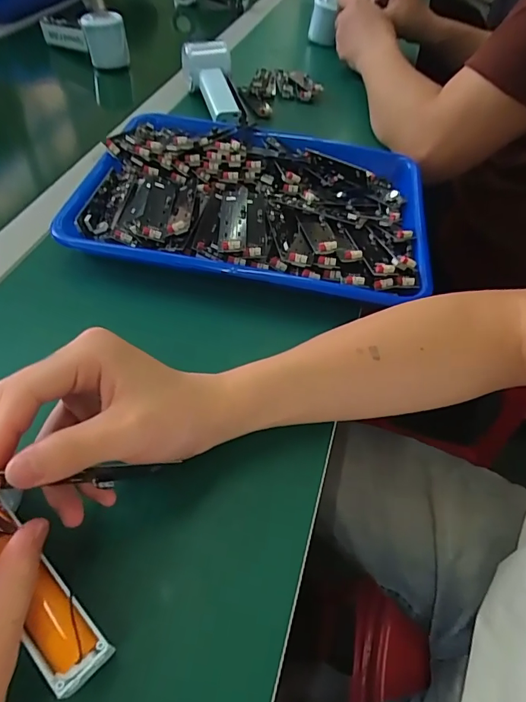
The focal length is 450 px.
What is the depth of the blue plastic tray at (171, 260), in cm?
44.9
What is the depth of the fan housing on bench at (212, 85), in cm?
59.1
